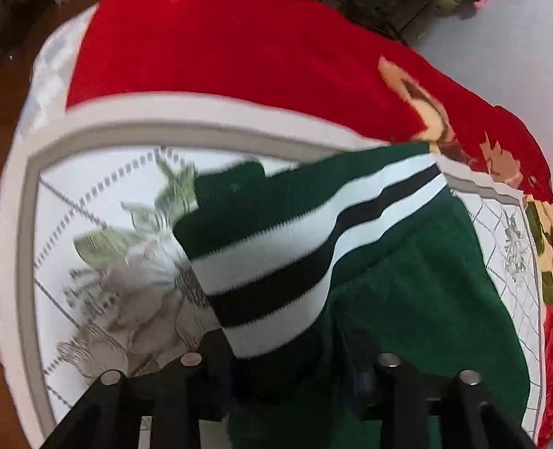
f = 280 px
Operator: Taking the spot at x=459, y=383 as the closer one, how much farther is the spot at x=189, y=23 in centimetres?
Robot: 14
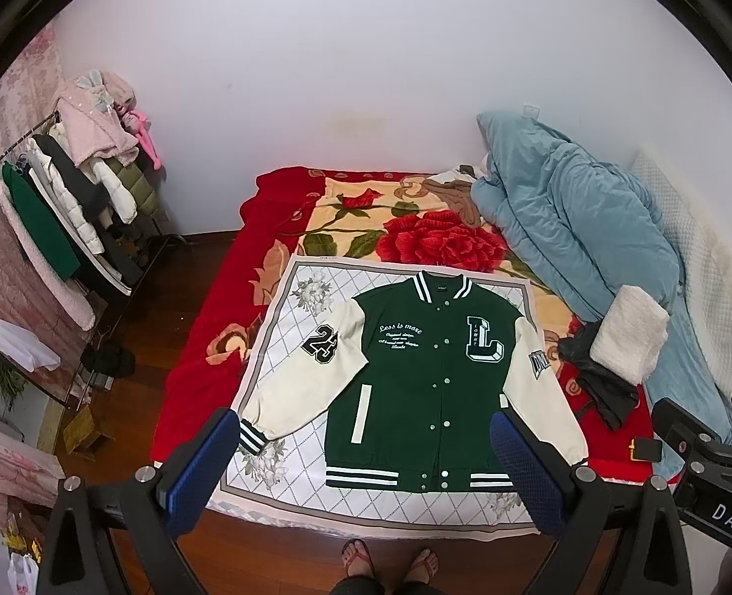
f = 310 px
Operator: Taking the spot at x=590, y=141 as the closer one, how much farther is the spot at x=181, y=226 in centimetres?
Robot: 67
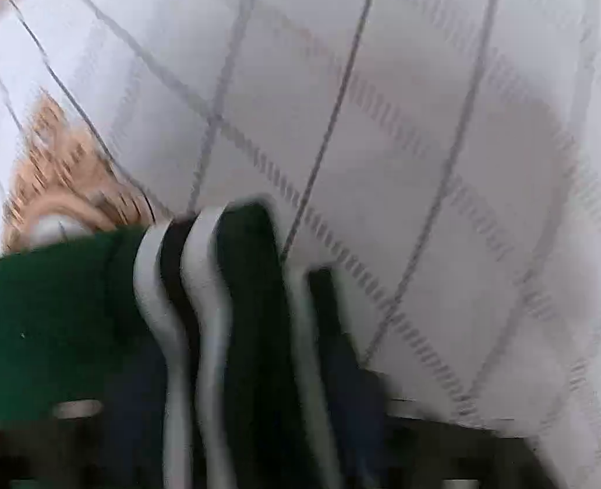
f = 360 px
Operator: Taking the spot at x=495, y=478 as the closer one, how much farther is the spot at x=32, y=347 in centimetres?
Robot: 5
